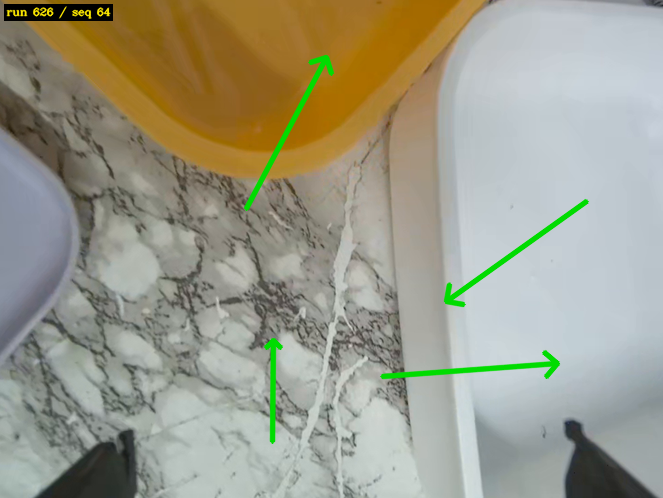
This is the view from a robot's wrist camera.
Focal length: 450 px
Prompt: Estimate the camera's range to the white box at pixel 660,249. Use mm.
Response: 318

